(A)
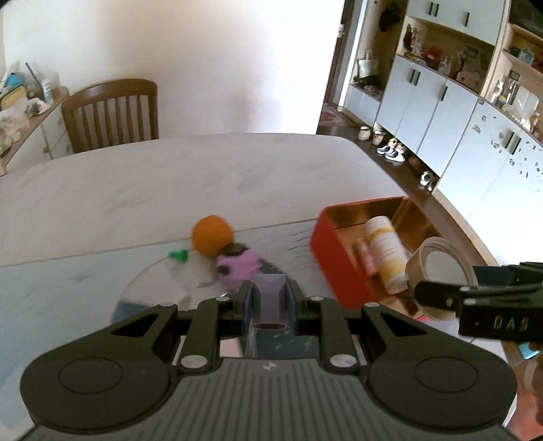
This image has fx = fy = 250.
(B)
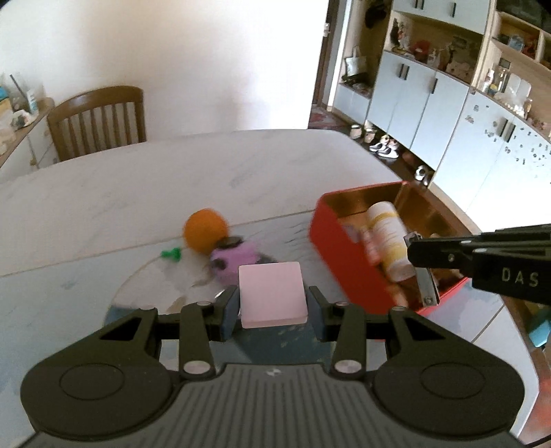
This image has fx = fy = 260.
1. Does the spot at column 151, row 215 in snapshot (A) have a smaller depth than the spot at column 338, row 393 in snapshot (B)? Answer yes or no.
No
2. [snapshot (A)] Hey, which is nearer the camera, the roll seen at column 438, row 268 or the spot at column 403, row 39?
The roll seen at column 438, row 268
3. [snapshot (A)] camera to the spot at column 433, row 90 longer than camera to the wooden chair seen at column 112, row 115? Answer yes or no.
Yes
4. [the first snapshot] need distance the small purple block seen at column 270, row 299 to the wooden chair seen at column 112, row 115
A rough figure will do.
115 centimeters
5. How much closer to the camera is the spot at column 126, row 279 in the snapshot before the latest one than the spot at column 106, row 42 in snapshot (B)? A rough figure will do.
37 centimeters
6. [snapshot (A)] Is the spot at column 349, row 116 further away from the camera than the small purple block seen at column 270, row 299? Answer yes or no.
Yes
